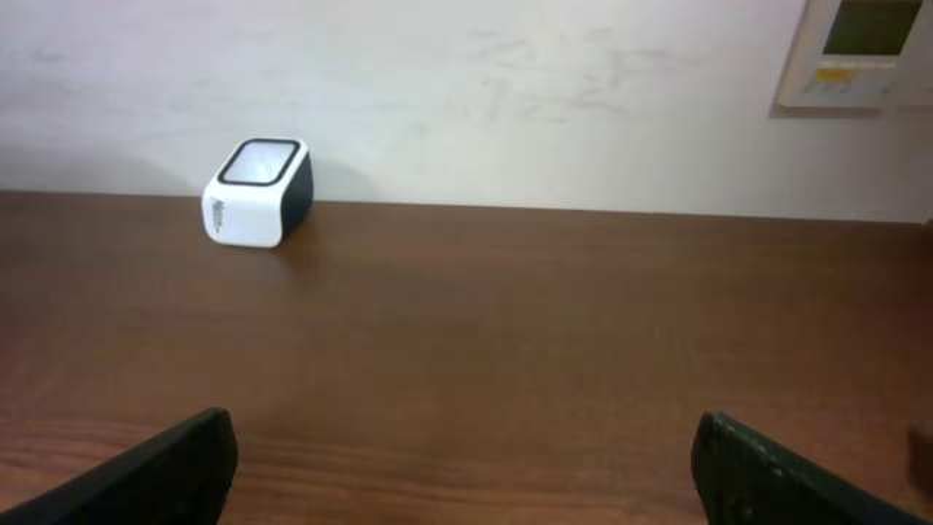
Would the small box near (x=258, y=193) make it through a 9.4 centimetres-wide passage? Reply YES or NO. NO.
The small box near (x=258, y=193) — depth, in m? 0.50
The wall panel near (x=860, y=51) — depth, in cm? 50
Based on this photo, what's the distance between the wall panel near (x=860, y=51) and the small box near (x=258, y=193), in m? 0.66
